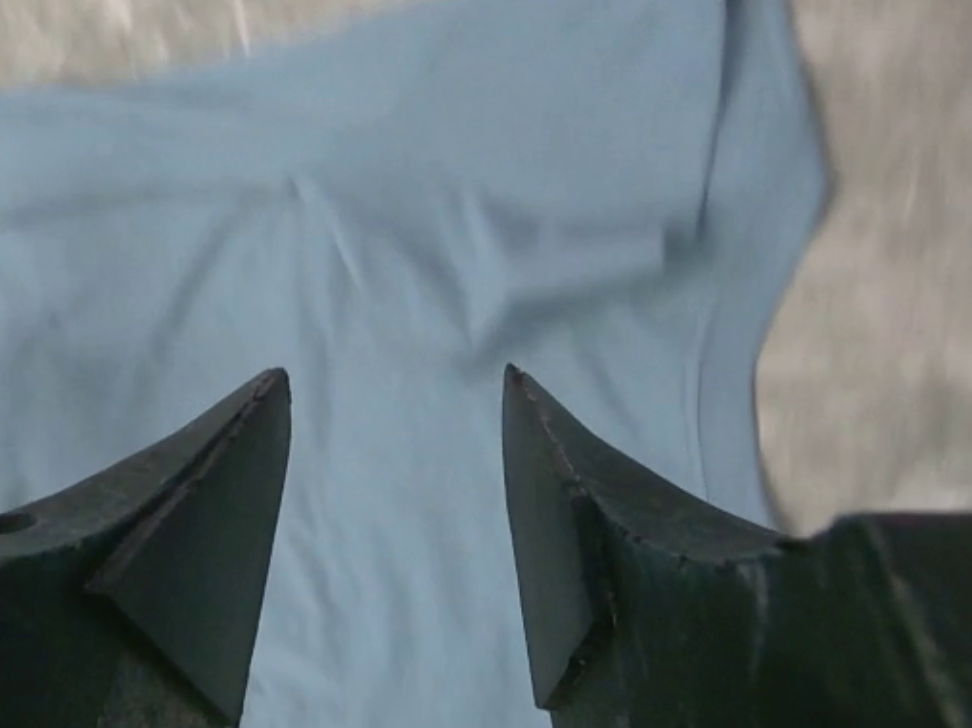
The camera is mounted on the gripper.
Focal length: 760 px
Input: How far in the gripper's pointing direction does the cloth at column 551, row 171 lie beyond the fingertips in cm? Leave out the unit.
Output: 19.7
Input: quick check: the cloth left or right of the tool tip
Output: right
